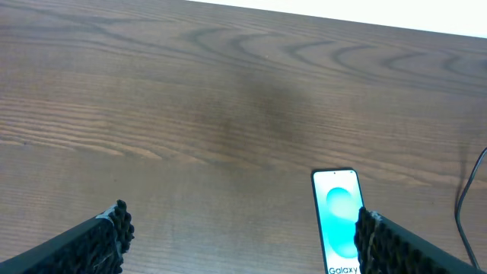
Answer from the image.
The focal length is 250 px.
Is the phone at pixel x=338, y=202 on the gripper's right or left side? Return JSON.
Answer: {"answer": "right"}
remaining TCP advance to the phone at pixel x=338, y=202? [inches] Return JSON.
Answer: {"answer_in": 9.1}
